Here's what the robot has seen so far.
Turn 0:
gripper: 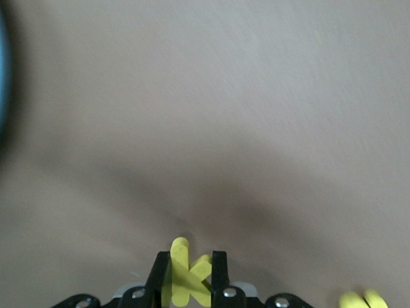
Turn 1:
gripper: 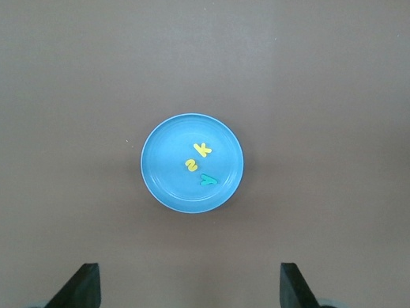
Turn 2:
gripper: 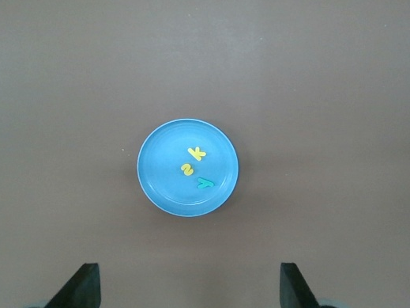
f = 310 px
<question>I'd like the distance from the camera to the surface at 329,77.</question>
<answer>588mm</answer>
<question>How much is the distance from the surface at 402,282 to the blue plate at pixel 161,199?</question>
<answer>565mm</answer>
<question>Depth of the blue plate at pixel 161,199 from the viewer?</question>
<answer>623mm</answer>
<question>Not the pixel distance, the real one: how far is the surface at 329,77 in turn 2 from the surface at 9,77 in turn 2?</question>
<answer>624mm</answer>
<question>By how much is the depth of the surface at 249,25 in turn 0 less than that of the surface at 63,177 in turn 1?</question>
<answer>459mm</answer>
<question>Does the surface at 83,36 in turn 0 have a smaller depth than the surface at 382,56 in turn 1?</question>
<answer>Yes</answer>
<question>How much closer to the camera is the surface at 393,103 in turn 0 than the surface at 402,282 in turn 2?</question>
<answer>509mm</answer>
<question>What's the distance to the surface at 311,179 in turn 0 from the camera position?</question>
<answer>169mm</answer>
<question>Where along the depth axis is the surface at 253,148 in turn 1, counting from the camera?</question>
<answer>613mm</answer>
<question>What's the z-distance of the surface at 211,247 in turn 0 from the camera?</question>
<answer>180mm</answer>
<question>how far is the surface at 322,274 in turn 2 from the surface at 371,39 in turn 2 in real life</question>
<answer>495mm</answer>
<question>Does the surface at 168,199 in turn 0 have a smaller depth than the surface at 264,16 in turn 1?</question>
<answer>Yes</answer>
